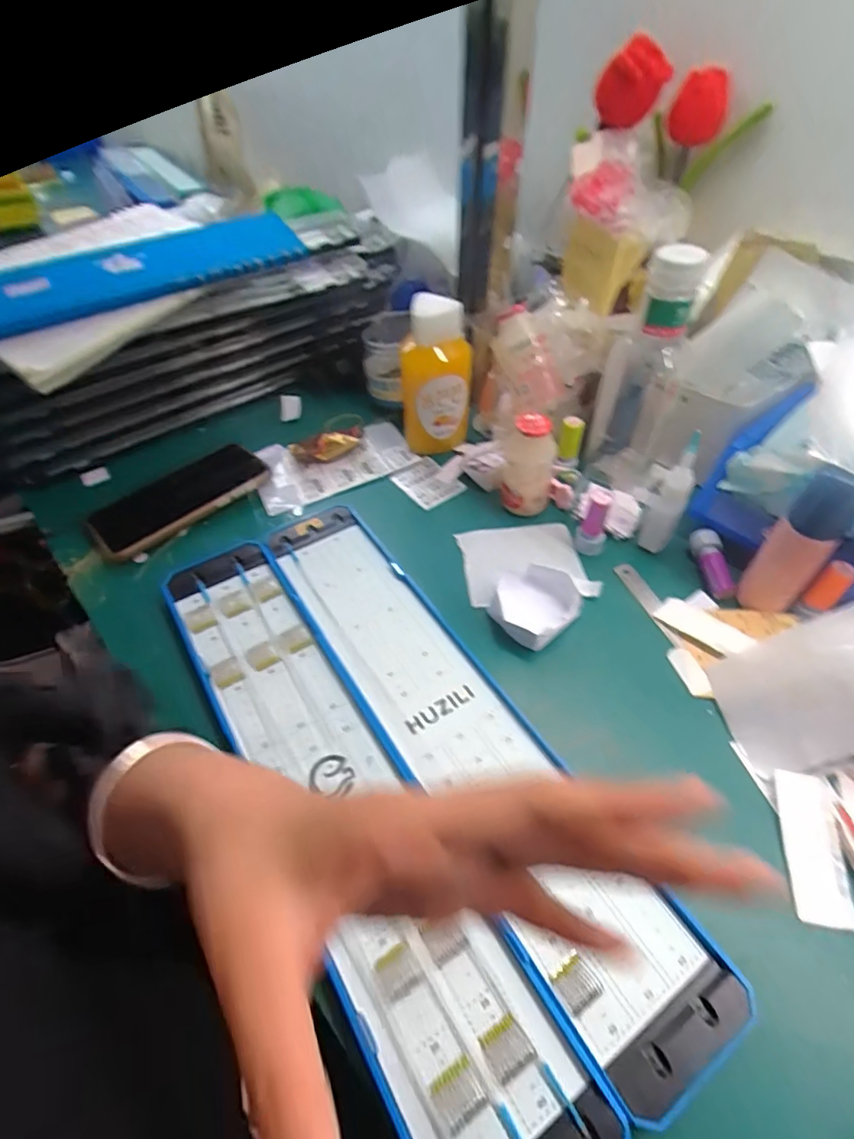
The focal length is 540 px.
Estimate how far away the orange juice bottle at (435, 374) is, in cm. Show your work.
Edge pixels: (435, 294), (435, 456)
Real size ≈ 16.4 cm
Apparent size = 456 − 294 = 162 px
Distance = focal length × real size ÷ apparent size = 540 × 16.4 ÷ 162 = 54.7 cm
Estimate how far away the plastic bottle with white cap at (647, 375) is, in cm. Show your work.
Edge pixels: (680, 242), (606, 479)
Real size ≈ 22.6 cm
Apparent size = √((680 − 606)² + (479 − 242)²) = 248 px
Distance = focal length × real size ÷ apparent size = 540 × 22.6 ÷ 248 = 49.2 cm
